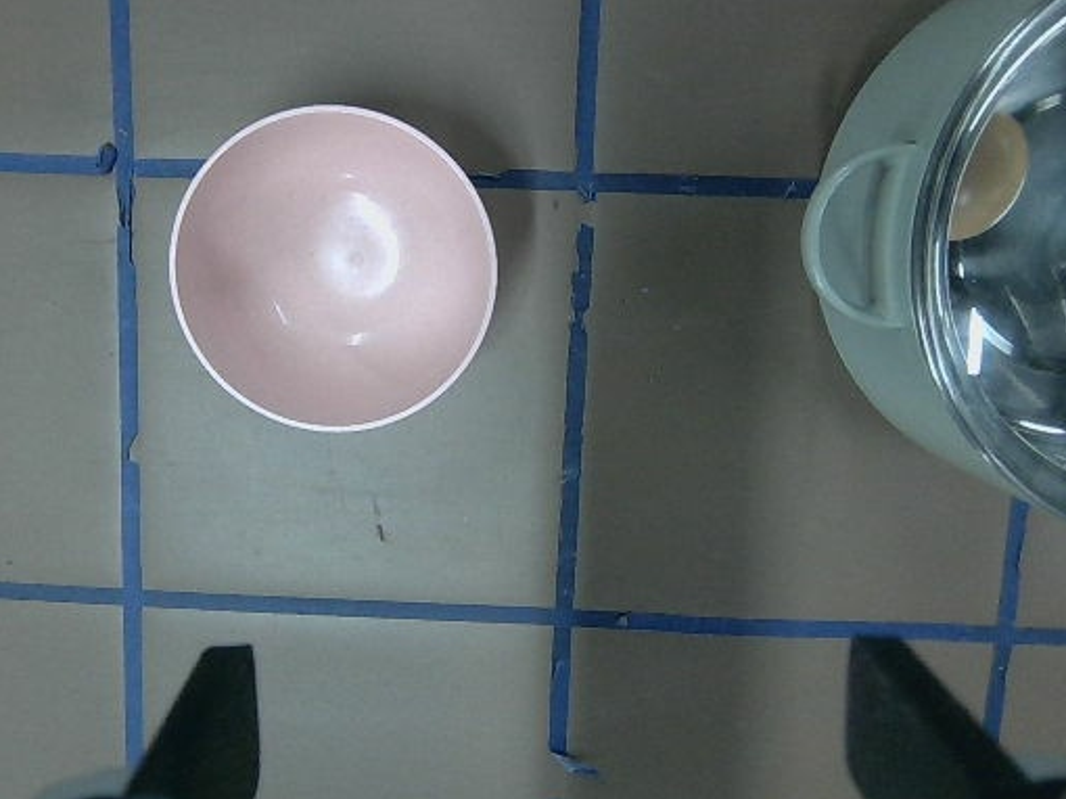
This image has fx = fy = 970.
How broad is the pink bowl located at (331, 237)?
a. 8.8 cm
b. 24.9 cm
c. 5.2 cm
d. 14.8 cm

d.

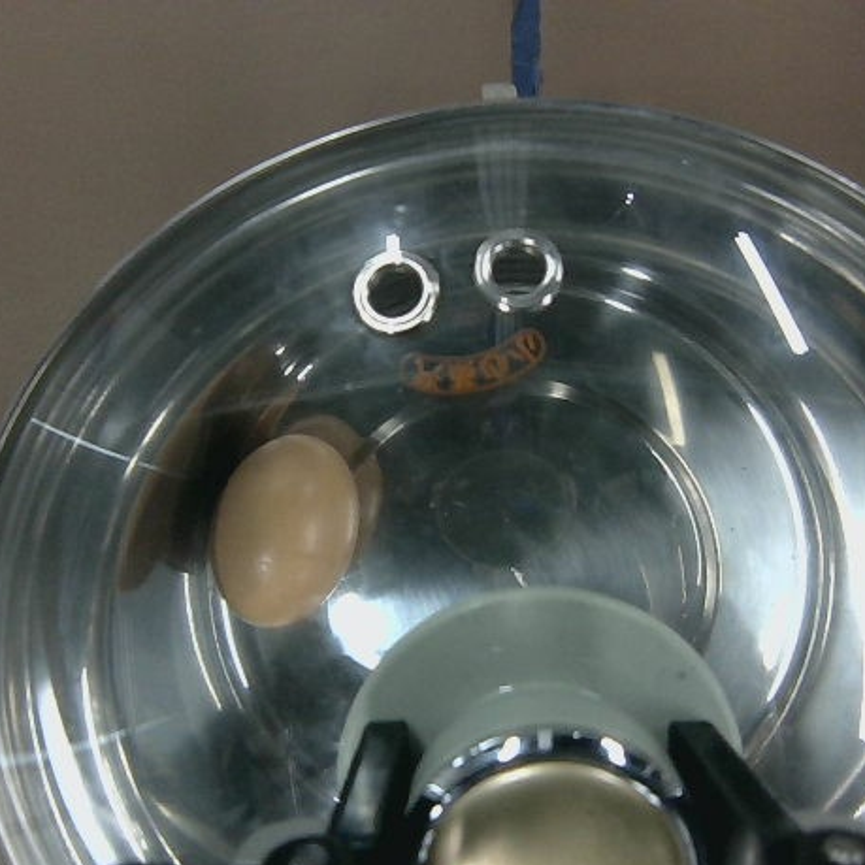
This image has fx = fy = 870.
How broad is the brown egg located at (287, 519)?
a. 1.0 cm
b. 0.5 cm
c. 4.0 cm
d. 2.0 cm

c.

